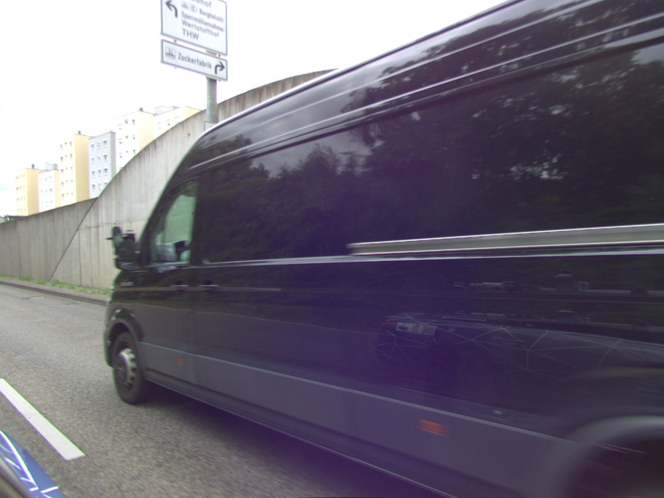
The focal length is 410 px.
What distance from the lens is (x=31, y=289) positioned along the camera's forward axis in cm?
1792

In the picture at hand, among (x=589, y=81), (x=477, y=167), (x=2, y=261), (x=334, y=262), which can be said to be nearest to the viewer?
(x=589, y=81)

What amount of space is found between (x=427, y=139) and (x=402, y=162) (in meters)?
0.17

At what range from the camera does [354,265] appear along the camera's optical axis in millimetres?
2128

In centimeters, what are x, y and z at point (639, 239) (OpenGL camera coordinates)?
(104, 3, -137)

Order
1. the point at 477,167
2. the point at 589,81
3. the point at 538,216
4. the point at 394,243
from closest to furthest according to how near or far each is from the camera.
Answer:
the point at 589,81
the point at 538,216
the point at 477,167
the point at 394,243

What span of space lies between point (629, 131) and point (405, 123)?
95 cm

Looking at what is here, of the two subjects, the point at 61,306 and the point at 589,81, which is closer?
the point at 589,81

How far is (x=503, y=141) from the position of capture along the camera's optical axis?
1.70m

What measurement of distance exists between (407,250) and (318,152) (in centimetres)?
85

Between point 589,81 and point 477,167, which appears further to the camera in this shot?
point 477,167

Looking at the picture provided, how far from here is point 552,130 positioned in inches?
62.9

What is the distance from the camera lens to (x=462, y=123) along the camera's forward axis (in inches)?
73.6

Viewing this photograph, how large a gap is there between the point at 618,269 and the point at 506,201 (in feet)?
1.70

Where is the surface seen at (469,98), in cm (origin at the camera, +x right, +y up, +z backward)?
(64, 68, -189)

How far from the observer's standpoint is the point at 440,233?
1.85m

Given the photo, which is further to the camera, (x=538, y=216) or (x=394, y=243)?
(x=394, y=243)

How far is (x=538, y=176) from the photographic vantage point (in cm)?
161

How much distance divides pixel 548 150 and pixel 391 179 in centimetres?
74

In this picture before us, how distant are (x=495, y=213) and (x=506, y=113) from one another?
404 mm

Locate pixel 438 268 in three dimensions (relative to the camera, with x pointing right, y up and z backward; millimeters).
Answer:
(483, -84, -1846)

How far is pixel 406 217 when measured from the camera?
218 cm

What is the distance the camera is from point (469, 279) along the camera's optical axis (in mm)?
1757
